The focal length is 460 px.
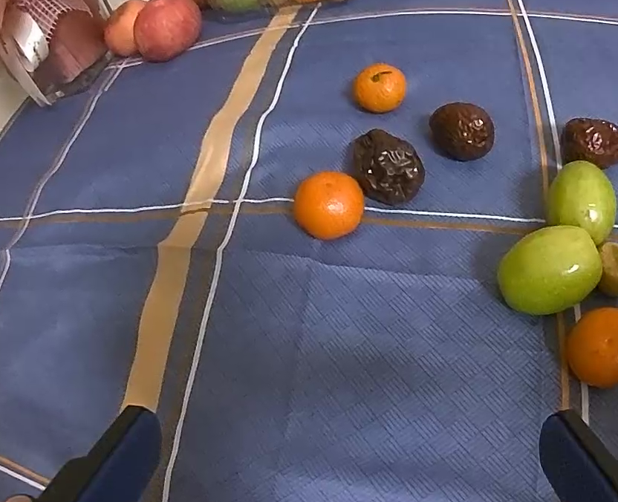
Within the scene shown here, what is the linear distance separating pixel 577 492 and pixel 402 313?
5.69 inches

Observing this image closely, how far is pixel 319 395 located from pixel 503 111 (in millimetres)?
212

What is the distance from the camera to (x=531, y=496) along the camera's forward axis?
0.154 m

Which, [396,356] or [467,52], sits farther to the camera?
[467,52]

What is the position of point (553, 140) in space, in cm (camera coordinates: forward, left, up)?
(24.8, -15.0, 7.0)

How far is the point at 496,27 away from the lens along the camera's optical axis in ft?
1.050

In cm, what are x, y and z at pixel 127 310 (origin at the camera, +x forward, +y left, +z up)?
(26.8, 11.4, -3.6)

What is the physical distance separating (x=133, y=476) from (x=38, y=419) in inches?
8.54

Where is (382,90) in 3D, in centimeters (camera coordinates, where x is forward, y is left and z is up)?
(28.5, -4.7, 10.6)

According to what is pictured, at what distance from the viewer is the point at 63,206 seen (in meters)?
0.351

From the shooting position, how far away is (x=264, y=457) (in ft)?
0.649

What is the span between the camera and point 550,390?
0.176m

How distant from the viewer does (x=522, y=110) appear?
0.266m

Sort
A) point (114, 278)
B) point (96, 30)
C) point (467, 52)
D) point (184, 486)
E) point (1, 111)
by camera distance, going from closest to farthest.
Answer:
point (184, 486)
point (114, 278)
point (467, 52)
point (96, 30)
point (1, 111)

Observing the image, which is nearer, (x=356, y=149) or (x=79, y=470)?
(x=79, y=470)

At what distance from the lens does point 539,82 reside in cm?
27.5

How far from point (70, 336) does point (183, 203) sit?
0.119 meters

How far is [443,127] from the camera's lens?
9.87 inches

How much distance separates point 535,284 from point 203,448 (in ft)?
0.576

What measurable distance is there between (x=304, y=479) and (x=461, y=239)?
0.473 ft

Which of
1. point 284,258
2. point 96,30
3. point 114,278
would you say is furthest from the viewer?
point 96,30

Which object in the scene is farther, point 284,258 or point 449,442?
point 284,258

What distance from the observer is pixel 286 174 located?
11.42 inches
